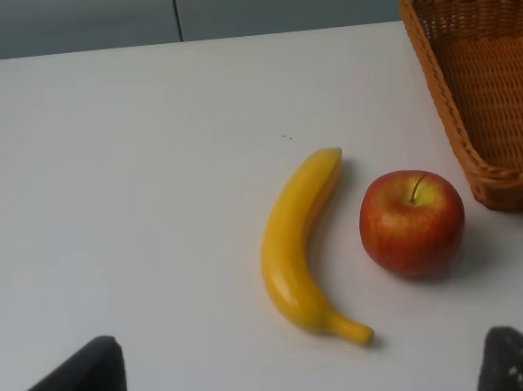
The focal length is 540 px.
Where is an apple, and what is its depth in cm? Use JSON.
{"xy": [411, 222], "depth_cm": 39.0}
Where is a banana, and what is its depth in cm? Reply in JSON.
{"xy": [297, 253], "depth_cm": 42.4}
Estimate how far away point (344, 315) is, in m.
0.422
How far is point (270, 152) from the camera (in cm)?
52.9
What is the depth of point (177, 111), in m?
0.565
